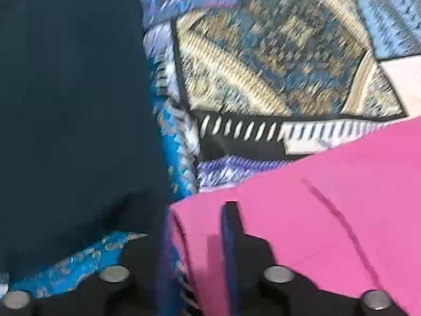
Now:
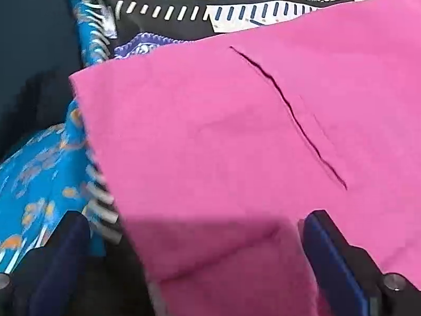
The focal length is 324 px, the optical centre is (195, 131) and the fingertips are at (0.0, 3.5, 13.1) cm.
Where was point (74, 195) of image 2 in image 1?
out of view
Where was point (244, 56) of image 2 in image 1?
[317, 191]
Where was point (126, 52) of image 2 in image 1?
[209, 171]
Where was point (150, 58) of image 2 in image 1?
[239, 193]
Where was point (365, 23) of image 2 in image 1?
[418, 141]
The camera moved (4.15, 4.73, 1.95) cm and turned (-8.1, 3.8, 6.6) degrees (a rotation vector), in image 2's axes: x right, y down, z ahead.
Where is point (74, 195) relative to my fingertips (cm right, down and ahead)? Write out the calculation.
Match in image 1: out of view, so can't triangulate
Depth by eye ≈ 12.6 cm
Right of the camera ≈ -5.0 cm
Down from the camera ≈ 2.7 cm
Offset = (right, down, depth) - fingertips = (-5.0, 2.7, 12.6) - (0.0, 3.5, 13.1) = (-5.0, -0.8, -0.5) cm
Would the fingertips close on that exact spot? no
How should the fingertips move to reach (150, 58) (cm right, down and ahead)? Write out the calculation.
Match in image 1: (239, 193)
Lens distortion: small
Without the rotation = (239, 193) rotated by (8.1, -3.8, -6.6) degrees = (221, 142)
Disparity in y = 142 - 58 = 84 px
Pixels from centre = 142 - 131 = 11 px
Depth = (focal length * move down - pixels from centre * move ahead) / disparity = (324 * 4.73 - 11 * 1.95) / 84 = (1532.52 - 21.45) / 84 = 1511.07 / 84 = 18.0 cm
Right of the camera = (x - centre x) * depth / focal length = (150 - 195) * 18.0 / 324 = -2.5 cm
Down from the camera = (y - centre y) * depth / focal length = (58 - 131) * 18.0 / 324 = -4.1 cm
Offset = (right, down, depth) - fingertips = (-2.5, -4.1, 18.0) - (0.0, 3.5, 13.1) = (-2.5, -7.6, 4.9) cm
Would the fingertips close on that exact spot? no
